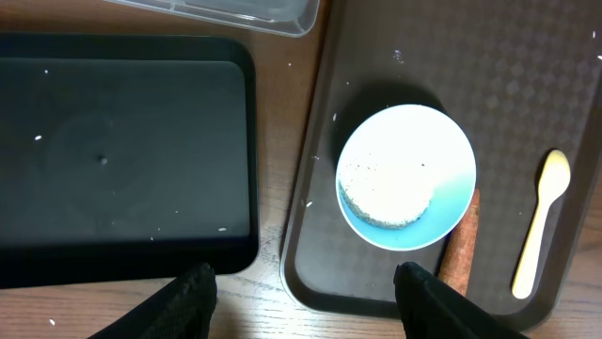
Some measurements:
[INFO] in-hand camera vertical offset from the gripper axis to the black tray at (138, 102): 0.4 inches up
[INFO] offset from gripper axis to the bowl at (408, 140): 3.9 inches right / 1.1 inches down
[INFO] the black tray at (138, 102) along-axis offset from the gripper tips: 7.4 inches
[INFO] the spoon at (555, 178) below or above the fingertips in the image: above
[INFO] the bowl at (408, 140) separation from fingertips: 8.7 inches
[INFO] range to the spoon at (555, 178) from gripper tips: 13.4 inches
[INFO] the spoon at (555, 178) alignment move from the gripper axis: 10.2 inches right / 2.9 inches down
